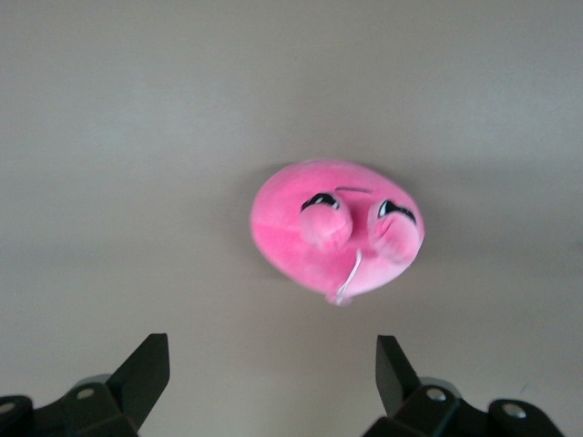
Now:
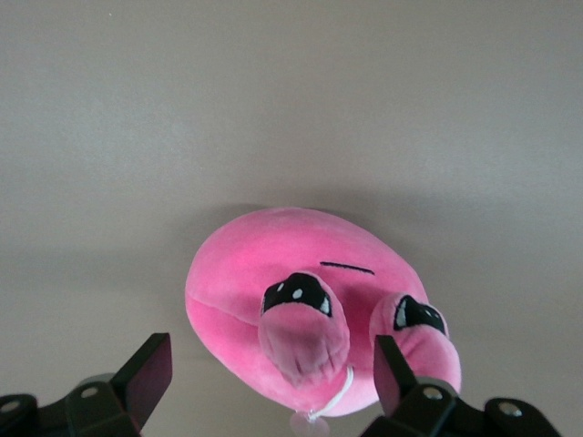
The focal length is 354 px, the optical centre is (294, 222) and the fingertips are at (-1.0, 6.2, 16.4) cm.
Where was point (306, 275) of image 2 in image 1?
[325, 193]
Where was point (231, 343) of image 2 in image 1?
[284, 246]
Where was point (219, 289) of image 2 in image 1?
[273, 213]
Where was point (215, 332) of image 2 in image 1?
[272, 241]
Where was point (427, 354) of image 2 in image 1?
[396, 228]
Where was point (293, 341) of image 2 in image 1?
[316, 223]
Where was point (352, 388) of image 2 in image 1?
[361, 264]
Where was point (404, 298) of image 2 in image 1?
[386, 200]
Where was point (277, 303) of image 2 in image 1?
[307, 206]
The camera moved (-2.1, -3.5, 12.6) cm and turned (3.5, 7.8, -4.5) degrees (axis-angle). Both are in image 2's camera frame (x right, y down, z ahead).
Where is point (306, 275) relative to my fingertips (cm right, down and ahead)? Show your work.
In image 1: (325, 193)
Lens distortion: small
Corrected for the turn = (325, 193) rotated by (-3.5, -7.8, 4.5) degrees = (278, 215)
Disparity in y = 215 − 275 = -60 px
Pixels from centre = 215 − 222 = -7 px
Depth = (focal length × move down − pixels from centre × move ahead) / disparity = (354 × (-3.5) − (-7) × 12.6) / (-60) = (-1239 − (-88.2)) / (-60) = -1150.8 / (-60) = 19.2 cm
Right of the camera = (x − centre x) × depth / focal length = (306 − 294) × 19.2 / 354 = 0.7 cm
Down from the camera = (y − centre y) × depth / focal length = (275 − 222) × 19.2 / 354 = 2.9 cm
From the fingertips = (right, down, depth) − fingertips = (0.7, 2.9, 19.2) − (-1.0, 6.2, 16.4) = (1.7, -3.3, 2.8) cm
Is that point where the fingertips would close? no
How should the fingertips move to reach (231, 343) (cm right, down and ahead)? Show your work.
In image 1: (284, 246)
Lens distortion: small
Corrected for the turn = (284, 246) rotated by (-3.5, -7.8, 4.5) degrees = (232, 266)
Disparity in y = 266 − 343 = -77 px
Pixels from centre = 266 − 222 = 44 px
Depth = (focal length × move down − pixels from centre × move ahead) / disparity = (354 × (-3.5) − 44 × 12.6) / (-77) = (-1239 − 554.4) / (-77) = -1793.4 / (-77) = 23.3 cm
Right of the camera = (x − centre x) × depth / focal length = (231 − 294) × 23.3 / 354 = -4.1 cm
Down from the camera = (y − centre y) × depth / focal length = (343 − 222) × 23.3 / 354 = 8.0 cm
From the fingertips = (right, down, depth) − fingertips = (-4.1, 8.0, 23.3) − (-1.0, 6.2, 16.4) = (-3.1, 1.8, 6.9) cm
Is that point where the fingertips would close? no
